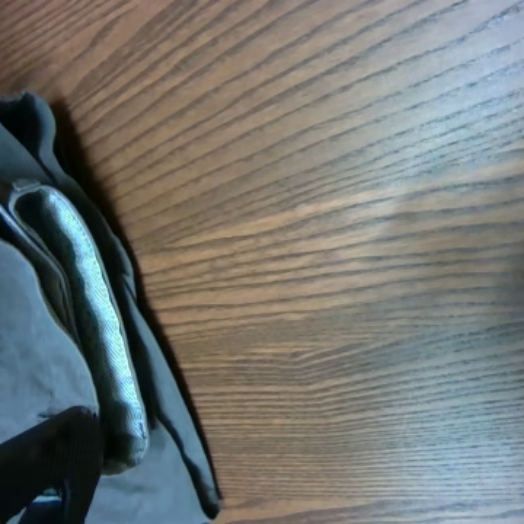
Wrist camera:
Operator: how much distance between gripper fingers and the grey cloth located at (6,335)
Measure in centimetres.
Robot: 28.3
